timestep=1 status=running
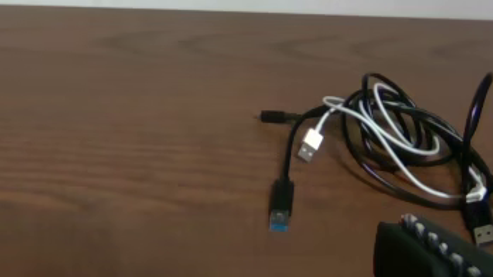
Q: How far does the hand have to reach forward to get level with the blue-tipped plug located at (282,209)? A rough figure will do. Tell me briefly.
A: Around 18 cm to go.
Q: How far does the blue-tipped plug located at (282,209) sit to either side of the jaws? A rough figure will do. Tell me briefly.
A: Around 7 cm to the right.
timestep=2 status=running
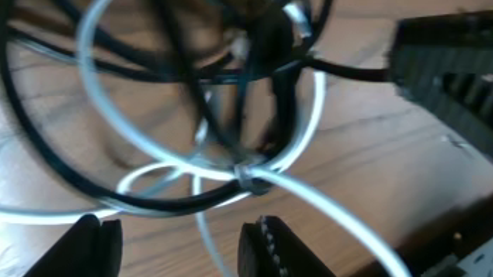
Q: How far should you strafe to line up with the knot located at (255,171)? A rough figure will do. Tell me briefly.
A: 3 cm to the right, roughly.
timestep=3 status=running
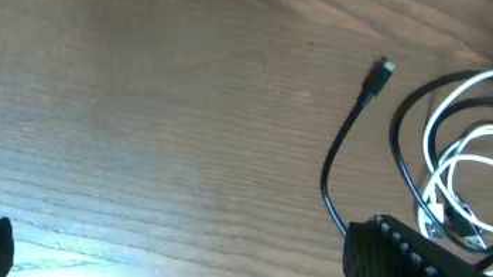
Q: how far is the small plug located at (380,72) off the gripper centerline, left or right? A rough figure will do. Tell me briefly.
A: About 14 cm to the right, I think.
